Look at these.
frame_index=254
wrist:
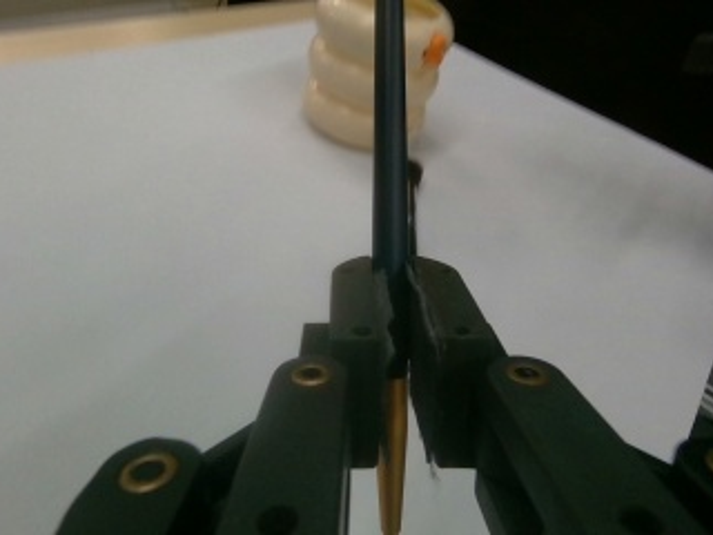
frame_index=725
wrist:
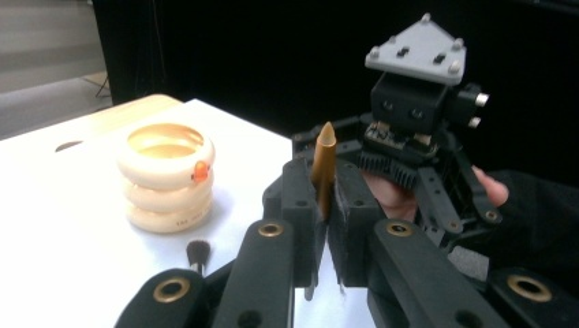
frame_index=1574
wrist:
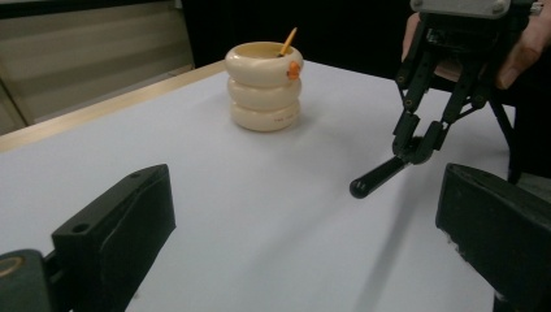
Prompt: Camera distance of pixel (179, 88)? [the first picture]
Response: Somewhere near 38.8 cm.

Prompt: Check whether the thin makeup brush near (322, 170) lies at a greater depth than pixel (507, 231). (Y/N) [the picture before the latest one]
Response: N

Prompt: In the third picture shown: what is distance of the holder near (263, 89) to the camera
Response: The holder near (263, 89) sits about 35.2 cm away.

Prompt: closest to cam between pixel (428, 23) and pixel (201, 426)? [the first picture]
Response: Pixel (201, 426) is nearer.

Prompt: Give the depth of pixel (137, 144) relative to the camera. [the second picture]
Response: The camera is 32.2 cm from pixel (137, 144).

